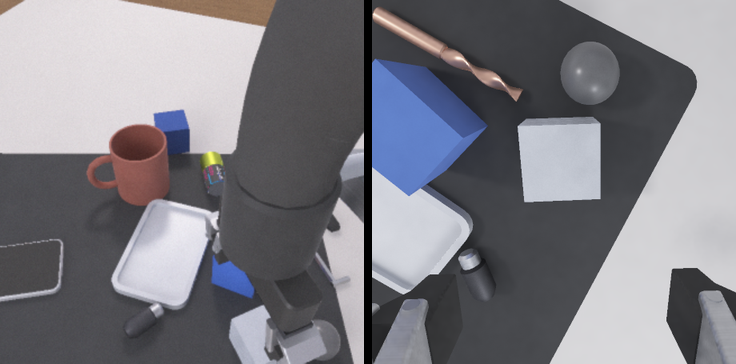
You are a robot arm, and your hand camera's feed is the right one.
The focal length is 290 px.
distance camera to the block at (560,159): 0.185 m
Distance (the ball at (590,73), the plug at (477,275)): 0.181 m
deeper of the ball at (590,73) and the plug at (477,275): the plug
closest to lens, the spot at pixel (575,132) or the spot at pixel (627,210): the spot at pixel (575,132)
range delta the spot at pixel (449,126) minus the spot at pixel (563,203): -0.077 m
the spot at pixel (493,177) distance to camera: 0.239 m
